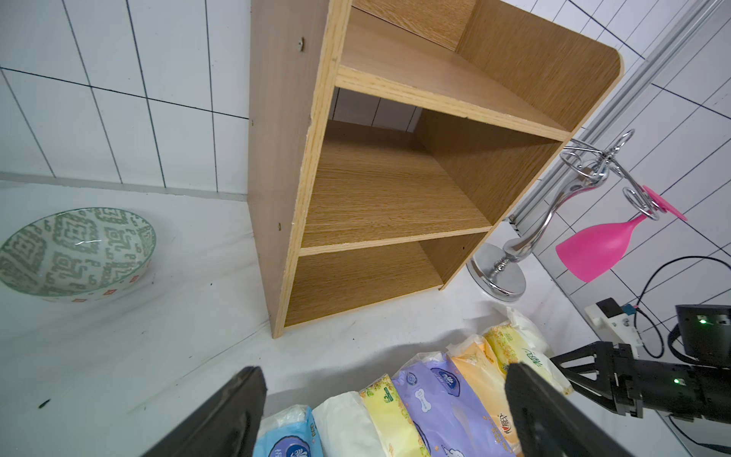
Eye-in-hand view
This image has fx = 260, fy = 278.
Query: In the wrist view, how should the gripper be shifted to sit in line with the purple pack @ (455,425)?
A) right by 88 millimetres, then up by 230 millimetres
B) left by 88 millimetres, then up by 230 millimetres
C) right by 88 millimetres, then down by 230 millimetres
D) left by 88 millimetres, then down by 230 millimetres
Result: C)
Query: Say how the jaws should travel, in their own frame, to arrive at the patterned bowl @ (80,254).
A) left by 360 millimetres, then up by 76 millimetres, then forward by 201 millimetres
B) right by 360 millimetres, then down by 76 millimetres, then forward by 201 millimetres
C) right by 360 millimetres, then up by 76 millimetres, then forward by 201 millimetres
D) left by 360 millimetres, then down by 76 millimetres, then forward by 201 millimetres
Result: D)
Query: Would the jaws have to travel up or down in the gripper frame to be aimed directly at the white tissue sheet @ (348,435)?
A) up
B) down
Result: B)
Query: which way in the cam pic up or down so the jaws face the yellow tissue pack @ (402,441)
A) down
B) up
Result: A)
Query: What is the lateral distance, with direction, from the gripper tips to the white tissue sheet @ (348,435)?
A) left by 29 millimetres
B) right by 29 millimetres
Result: A)
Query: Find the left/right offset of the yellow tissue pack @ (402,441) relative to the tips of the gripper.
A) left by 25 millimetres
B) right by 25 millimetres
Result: B)
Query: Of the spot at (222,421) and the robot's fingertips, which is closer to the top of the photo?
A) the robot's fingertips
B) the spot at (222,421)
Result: A)
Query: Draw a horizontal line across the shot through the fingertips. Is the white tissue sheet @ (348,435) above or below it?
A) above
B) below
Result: B)
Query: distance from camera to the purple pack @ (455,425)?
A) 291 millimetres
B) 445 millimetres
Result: A)
